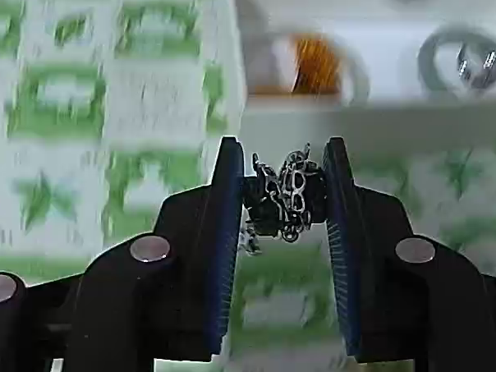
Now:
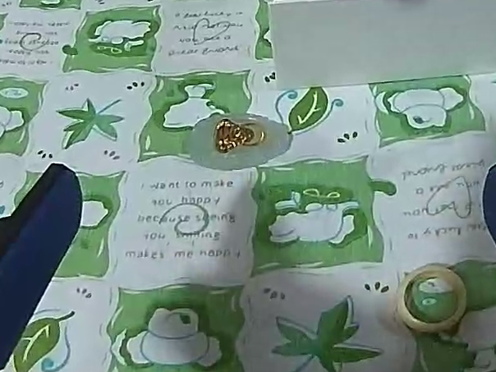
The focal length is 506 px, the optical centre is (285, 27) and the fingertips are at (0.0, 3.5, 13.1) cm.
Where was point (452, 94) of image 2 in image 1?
[394, 178]
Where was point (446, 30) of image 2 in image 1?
[389, 123]
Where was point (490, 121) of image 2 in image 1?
[428, 205]
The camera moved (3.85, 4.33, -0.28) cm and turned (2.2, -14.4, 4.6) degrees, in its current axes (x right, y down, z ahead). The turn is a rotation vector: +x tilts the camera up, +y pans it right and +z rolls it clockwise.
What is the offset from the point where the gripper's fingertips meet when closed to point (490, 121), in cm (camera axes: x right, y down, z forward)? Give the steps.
In image 1: (428, 205)
Lens distortion: large, but it mostly cancels out here
With the camera's turn undone = (428, 205) rotated by (-2.2, 14.4, -4.6) degrees = (600, 231)
Disparity in x = 600 - 490 = 110 px
Pixels from centre = 600 - 285 = 315 px
Depth = (focal length * move right - pixels from centre * move ahead) / disparity = (506 * 3.85 - 315 * (-0.28)) / 110 = (1948.1 - (-88.2)) / 110 = 2036.3 / 110 = 18.5 cm
Right of the camera ≈ 8.0 cm
Down from the camera ≈ 3.7 cm
From the fingertips = (right, down, depth) - fingertips = (8.0, 3.7, 18.5) - (0.0, 3.5, 13.1) = (8.0, 0.2, 5.4) cm
Would closing now pinch that exact spot? no
